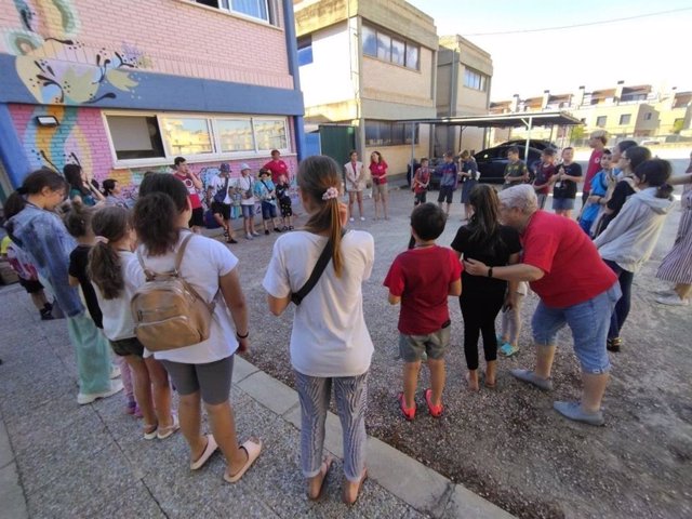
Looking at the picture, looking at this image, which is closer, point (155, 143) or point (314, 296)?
point (314, 296)

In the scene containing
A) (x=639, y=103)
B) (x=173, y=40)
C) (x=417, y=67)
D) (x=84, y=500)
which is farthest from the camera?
(x=639, y=103)

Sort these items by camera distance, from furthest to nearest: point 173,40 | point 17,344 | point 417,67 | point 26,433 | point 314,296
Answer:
point 417,67, point 173,40, point 17,344, point 26,433, point 314,296

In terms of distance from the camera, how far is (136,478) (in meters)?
2.02

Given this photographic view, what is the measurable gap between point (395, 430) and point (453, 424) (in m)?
0.44

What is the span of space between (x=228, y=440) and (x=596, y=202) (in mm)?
5725

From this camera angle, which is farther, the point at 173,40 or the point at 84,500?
the point at 173,40

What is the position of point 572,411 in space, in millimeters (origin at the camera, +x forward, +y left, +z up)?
(2367, -1667, -1118)

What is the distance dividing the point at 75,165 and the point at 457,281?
17.3 ft

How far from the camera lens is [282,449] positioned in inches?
85.8

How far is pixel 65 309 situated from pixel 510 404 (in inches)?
143

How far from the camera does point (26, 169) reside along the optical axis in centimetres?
532

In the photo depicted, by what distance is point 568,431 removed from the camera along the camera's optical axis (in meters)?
2.26

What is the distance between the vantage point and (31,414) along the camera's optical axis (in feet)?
8.52

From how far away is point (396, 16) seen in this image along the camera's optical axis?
1391 cm

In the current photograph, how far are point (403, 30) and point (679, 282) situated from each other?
1498 centimetres

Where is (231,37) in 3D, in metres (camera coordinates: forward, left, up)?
(7.74, 2.74, 5.35)

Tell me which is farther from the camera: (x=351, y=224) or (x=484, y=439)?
(x=351, y=224)

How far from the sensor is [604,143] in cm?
610

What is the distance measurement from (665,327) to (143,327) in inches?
192

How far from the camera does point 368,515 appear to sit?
1.74 m

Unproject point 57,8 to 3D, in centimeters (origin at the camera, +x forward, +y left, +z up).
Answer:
(538, 482, 420)

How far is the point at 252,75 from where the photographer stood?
8203 millimetres
